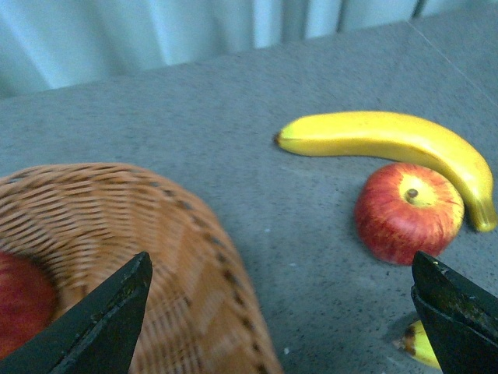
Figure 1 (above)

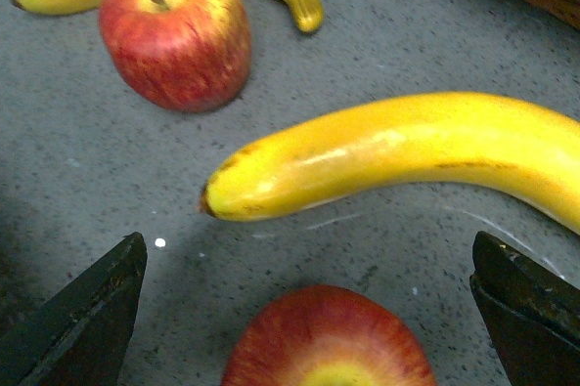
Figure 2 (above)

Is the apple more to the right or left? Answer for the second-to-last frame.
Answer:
right
